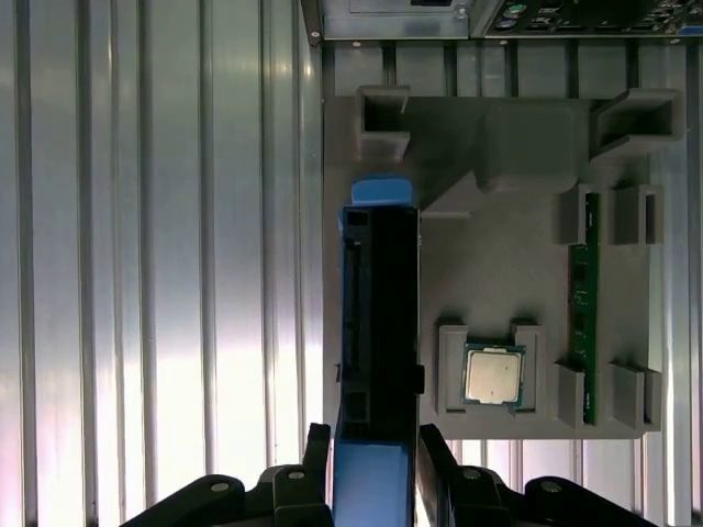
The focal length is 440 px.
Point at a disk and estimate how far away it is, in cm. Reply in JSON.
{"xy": [380, 317], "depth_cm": 12.7}
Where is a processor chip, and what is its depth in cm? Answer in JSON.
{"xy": [494, 376], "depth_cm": 26.2}
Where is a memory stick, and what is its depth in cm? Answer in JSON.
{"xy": [580, 329], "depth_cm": 26.2}
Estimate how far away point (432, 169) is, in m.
0.277
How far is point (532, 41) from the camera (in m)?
0.280
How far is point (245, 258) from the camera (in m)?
0.284
